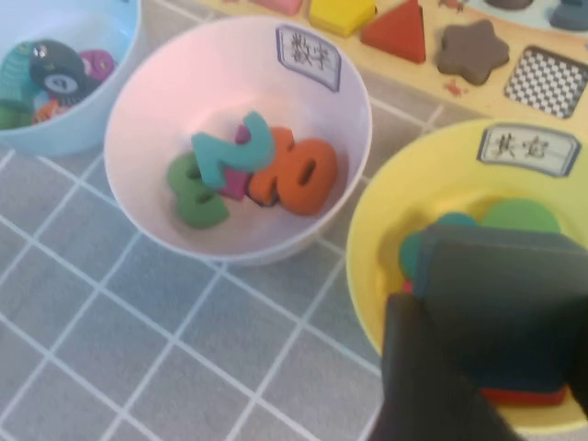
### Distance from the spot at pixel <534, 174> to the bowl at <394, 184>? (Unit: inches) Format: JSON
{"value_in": 2.4}

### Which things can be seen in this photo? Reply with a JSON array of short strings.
["pink bowl", "yellow bowl", "light blue bowl", "number-shaped pieces", "sea-animal-shaped pieces", "board with colourful shapes", "dark gripper", "dark block-like object", "grey tiled surface"]

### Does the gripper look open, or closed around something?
Closed around a dark block-like object

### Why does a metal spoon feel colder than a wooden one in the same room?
Metal conducts heat away from your hand faster than wood does.

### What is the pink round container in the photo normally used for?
Holding food or small items

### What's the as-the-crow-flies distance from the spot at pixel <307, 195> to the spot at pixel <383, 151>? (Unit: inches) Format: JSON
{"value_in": 1.9}

